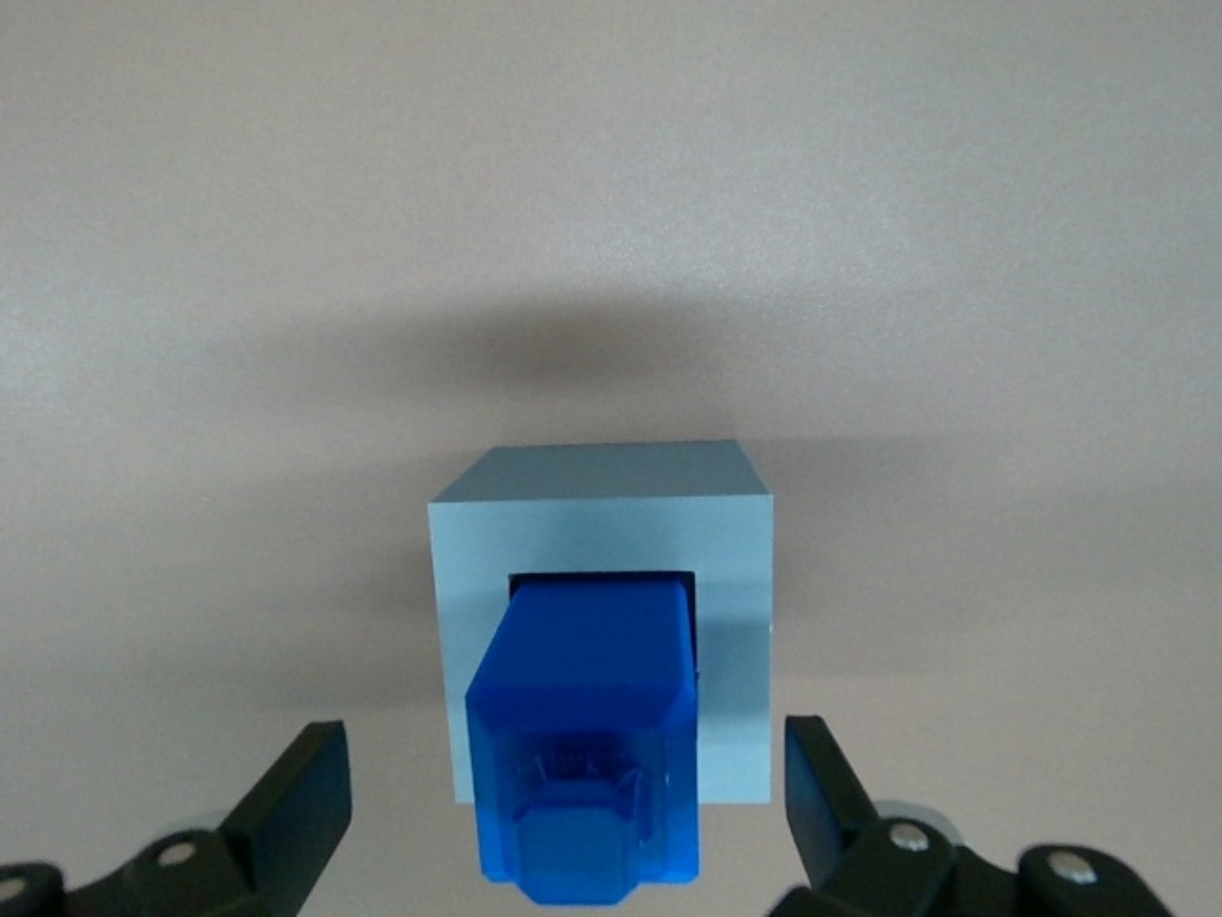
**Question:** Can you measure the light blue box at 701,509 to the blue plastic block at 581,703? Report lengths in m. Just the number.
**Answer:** 0.069

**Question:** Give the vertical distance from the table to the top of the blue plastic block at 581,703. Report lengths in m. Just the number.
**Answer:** 0.154

